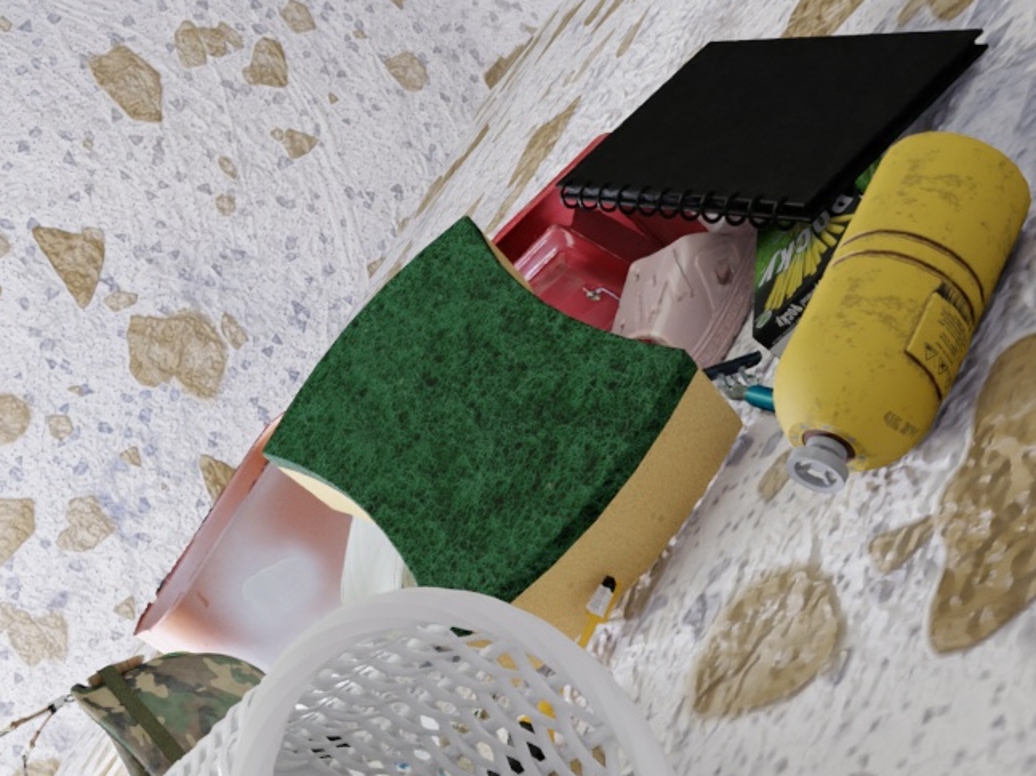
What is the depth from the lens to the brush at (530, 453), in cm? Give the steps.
Edge pixels: (342, 331), (666, 547)
Real span across the line of sight ~ 22.8 cm
Apparent span = sqrt((666 - 342)**2 + (547 - 331)**2) = 389 px
Focal length ~ 1470 px
Depth = focal length * real span / apparent span = 1470 * 22.8 / 389 = 86.2 cm
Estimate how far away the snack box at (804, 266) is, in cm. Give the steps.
Edge pixels: (878, 158), (773, 352)
Real span across the line of sight ~ 12.7 cm
Apparent span = sqrt((878 - 773)**2 + (352 - 158)**2) = 221 px
Depth = focal length * real span / apparent span = 1470 * 12.7 / 221 = 84.5 cm
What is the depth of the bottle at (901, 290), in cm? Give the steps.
Edge pixels: (983, 142), (805, 487)
Real span across the line of sight ~ 16.9 cm
Apparent span = sqrt((983 - 805)**2 + (487 - 142)**2) = 388 px
Depth = focal length * real span / apparent span = 1470 * 16.9 / 388 = 64.0 cm
